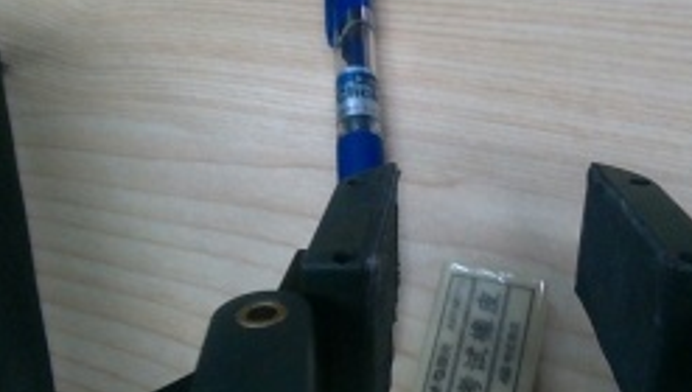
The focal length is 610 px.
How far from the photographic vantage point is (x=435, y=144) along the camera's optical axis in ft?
0.51

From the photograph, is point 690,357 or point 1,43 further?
point 1,43

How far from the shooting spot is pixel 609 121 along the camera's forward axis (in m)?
0.15

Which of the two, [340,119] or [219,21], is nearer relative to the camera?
[340,119]

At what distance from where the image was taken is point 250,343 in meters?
0.07

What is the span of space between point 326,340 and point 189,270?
88 mm

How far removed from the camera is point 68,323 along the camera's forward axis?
0.526ft

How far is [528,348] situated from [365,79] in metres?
0.08

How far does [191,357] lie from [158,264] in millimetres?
27

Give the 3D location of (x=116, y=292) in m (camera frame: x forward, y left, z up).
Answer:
(0.161, 0.057, -0.024)

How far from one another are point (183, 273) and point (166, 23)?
9.0cm

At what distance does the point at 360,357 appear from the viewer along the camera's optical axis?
78 millimetres

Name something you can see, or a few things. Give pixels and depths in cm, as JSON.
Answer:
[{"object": "small white eraser", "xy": [474, 348], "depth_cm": 11.8}, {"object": "blue pen", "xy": [348, 65], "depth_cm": 16.4}]

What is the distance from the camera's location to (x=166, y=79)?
192 millimetres

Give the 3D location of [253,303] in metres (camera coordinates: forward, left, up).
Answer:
(0.076, 0.011, -0.013)

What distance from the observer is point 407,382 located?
0.13 metres

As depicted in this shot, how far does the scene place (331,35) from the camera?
6.94 inches

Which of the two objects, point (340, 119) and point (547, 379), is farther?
point (340, 119)
